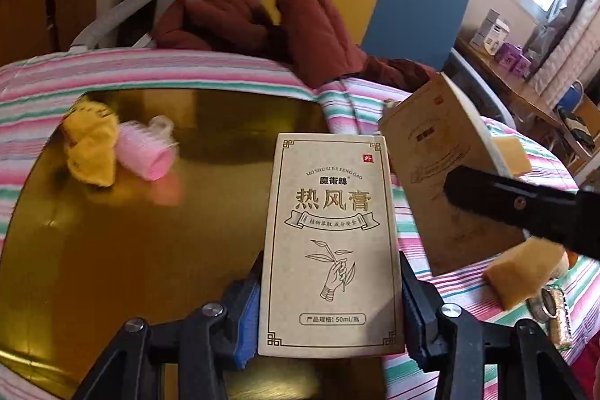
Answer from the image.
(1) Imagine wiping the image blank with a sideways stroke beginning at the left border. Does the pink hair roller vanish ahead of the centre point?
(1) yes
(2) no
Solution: 1
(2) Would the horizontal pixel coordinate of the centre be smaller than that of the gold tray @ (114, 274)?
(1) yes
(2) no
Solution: 2
